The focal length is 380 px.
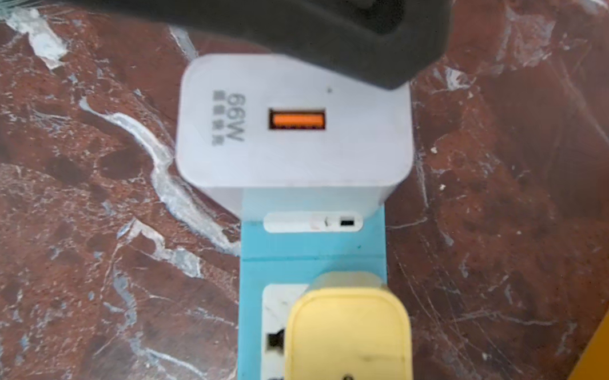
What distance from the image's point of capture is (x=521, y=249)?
0.156 meters

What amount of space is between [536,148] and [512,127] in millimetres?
14

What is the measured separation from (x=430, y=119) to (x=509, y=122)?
0.036 m

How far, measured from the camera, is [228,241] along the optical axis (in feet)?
0.533

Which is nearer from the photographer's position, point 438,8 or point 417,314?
point 438,8

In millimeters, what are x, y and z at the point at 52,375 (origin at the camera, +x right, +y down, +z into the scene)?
(-94, 65, 159)

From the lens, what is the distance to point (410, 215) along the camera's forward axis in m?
0.160

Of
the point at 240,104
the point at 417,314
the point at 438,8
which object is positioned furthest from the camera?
the point at 417,314

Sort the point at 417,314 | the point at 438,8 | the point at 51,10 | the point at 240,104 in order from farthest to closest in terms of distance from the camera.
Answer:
the point at 51,10, the point at 417,314, the point at 240,104, the point at 438,8

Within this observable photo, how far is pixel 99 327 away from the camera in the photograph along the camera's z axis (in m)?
0.161

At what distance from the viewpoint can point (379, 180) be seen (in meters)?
0.080

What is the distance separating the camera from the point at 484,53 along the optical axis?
16.8cm

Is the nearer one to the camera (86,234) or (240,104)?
(240,104)

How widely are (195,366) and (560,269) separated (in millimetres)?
153

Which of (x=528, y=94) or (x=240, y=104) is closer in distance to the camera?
(x=240, y=104)

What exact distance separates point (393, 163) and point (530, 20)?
14.4 centimetres

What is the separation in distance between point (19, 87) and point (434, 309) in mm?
195

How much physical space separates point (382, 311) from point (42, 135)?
0.525ft

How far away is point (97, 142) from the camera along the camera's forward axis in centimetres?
17.1

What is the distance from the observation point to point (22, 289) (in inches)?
6.47

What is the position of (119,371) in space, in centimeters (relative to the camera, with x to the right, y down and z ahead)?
(-6.9, 6.4, 15.8)

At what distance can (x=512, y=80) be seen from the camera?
0.544 ft

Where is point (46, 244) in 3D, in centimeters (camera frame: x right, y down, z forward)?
(-10.1, 2.0, 16.6)
